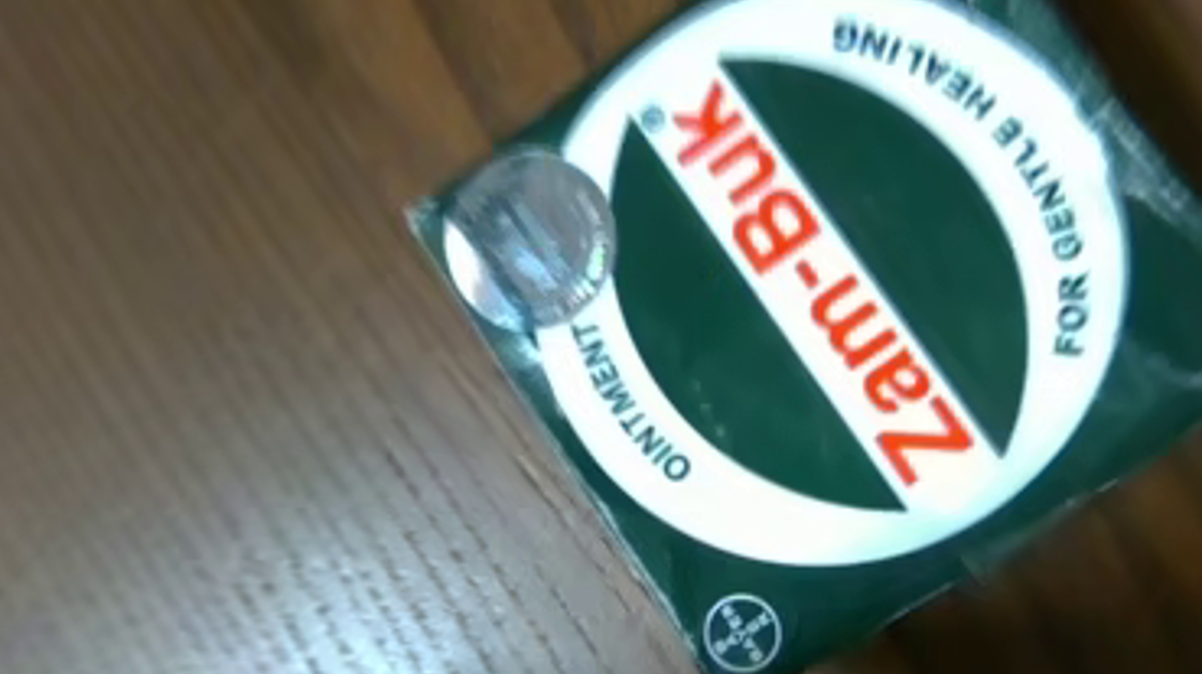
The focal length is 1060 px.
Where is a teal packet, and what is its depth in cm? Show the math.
Location: (868, 301)
Edge pixels: (575, 470), (1121, 110)
Size in the image = sqrt((1121 - 575)^2 + (470 - 110)^2) = 654 px
Real size: about 6.1 cm
Depth = focal length * real size / size in the image = 1060 * 6.1 / 654 = 9.9 cm
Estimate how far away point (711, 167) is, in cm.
10.4
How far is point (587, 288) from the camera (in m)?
0.108
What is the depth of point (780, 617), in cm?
10.3
